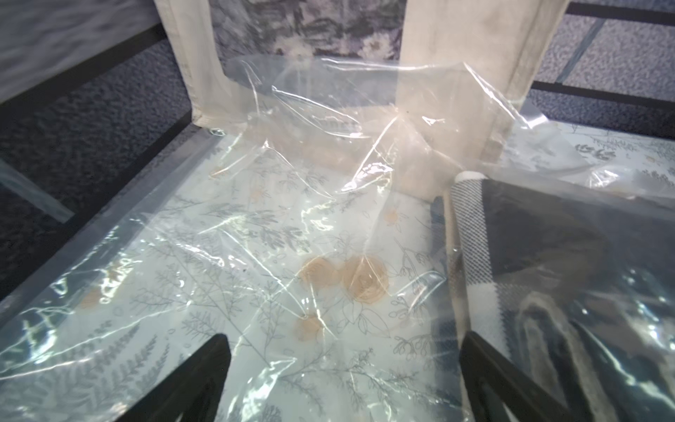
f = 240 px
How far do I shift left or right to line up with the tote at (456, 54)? right: 7.5 cm
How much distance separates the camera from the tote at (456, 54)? around 15.4 cm
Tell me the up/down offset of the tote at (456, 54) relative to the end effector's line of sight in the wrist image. up: 10.2 cm
